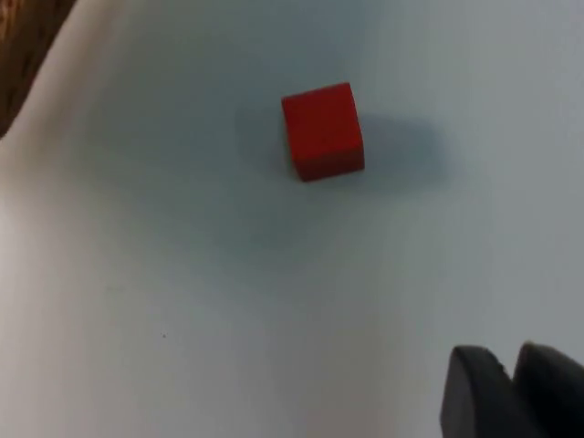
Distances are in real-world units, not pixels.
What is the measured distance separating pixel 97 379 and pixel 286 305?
147 millimetres

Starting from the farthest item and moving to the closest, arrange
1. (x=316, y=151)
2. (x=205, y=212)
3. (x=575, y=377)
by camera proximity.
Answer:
(x=205, y=212) → (x=316, y=151) → (x=575, y=377)

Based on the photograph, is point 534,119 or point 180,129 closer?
point 534,119

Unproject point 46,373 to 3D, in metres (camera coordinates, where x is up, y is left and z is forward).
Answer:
(-0.102, 0.180, 0.412)

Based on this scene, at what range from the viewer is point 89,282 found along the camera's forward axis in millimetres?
426

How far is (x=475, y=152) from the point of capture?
40.9 cm

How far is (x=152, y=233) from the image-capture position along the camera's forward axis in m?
0.429

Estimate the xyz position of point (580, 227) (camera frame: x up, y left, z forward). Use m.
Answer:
(0.005, -0.197, 0.383)

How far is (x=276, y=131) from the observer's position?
1.435ft

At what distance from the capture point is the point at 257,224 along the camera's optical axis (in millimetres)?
419

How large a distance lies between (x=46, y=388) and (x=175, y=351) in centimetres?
9.9

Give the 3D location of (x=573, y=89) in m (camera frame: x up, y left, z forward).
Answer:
(0.106, -0.207, 0.411)

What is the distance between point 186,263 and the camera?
0.418 metres

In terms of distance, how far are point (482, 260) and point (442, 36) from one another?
0.182 m

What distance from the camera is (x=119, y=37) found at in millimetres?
482

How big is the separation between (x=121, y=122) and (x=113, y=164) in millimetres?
37

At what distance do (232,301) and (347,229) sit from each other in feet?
0.326

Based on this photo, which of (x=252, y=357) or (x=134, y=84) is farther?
(x=134, y=84)

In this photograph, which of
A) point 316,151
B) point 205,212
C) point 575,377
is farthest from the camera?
point 205,212

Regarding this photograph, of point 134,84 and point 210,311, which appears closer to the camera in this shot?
point 210,311

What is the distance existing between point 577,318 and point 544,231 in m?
0.061

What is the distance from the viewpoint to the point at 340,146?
1.225 feet

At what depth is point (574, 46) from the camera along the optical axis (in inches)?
16.57
